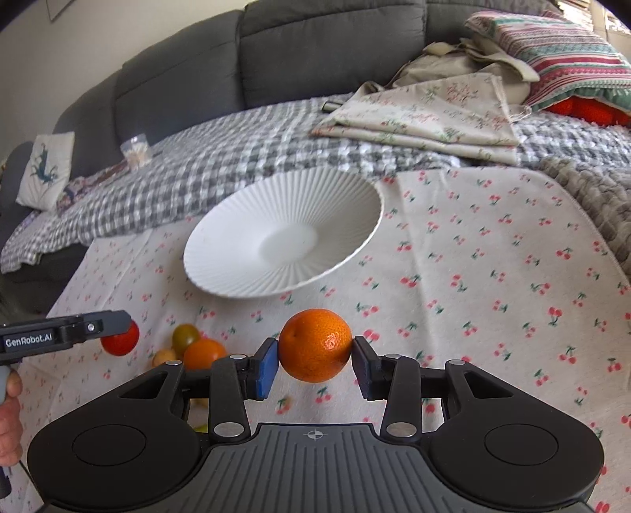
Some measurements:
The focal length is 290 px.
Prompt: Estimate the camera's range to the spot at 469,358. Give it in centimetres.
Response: 18.1

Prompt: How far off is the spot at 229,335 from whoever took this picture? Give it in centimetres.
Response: 25.2

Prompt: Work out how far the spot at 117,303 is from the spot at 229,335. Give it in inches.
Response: 8.2

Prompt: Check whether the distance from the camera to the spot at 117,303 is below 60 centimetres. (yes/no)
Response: Yes.

